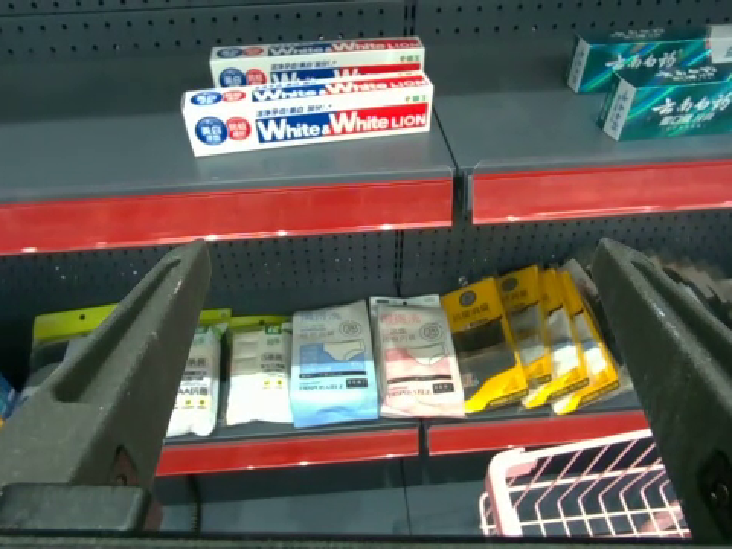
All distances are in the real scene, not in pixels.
Operator: How far are the point at (177,77) and the point at (627,157) from each other? Roughly is fine. Reply in plain English.
Robot: Best guess: 47 cm.
Operator: What's the depth of the hanging packets at (330,363) in this frame? Roughly is fine. Reply in plain English.
Robot: Estimated at 72 cm.
Operator: If I'm looking through this camera, how far away is the point at (627,157)? Roughly is fine. Reply in plain English.
Robot: 41 cm from the camera.
Operator: Estimate how far from the lens the point at (177,77) is. Roughly is fine. Reply in plain English.
Robot: It's 56 cm away.
